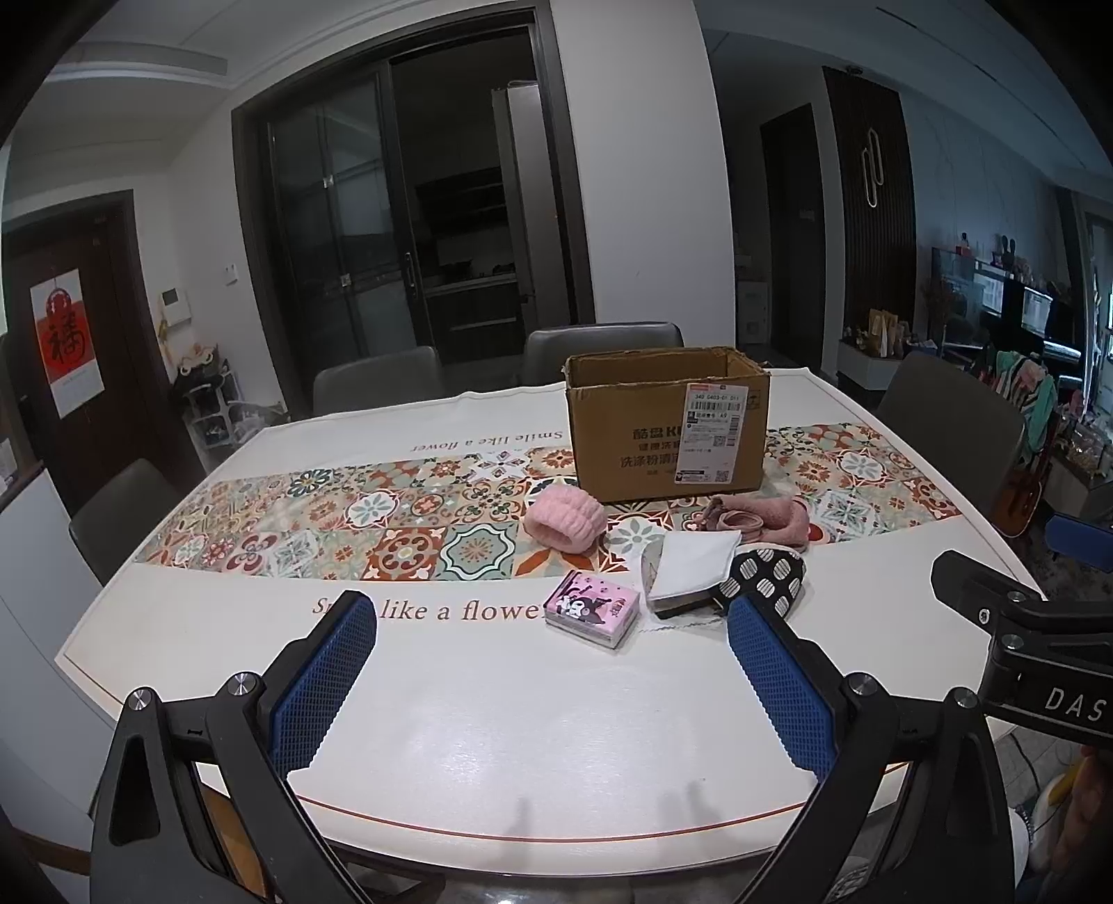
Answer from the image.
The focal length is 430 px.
(1) Is this statement false or true: the cardboard box at (662, 422) is smaller than the pink cloth at (565, 519) in real life? Format: JSON
Solution: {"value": "false"}
(2) The left gripper takes the cardboard box at (662, 422) and the right gripper takes the pink tissue pack, both held across their width. Which gripper is opened further, left arm or right arm? Format: JSON
Solution: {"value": "left arm"}
